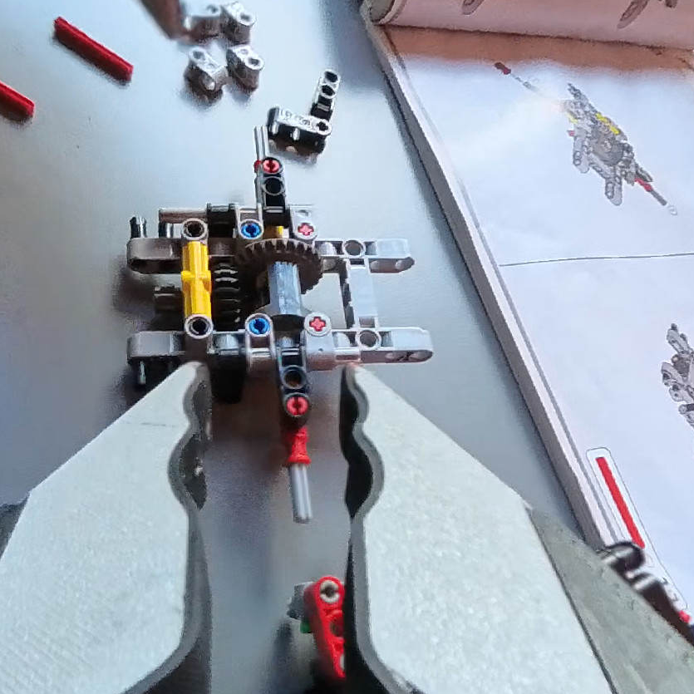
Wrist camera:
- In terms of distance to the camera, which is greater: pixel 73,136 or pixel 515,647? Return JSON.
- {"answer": "pixel 73,136"}
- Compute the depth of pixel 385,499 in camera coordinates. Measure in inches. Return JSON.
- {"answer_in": 3.7}
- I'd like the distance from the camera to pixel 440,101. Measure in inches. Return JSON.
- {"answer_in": 11.6}
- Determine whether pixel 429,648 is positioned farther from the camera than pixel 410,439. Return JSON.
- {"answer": false}
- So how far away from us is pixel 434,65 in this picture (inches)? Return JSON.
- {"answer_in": 12.1}
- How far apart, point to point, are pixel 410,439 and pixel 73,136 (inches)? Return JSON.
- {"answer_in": 6.8}
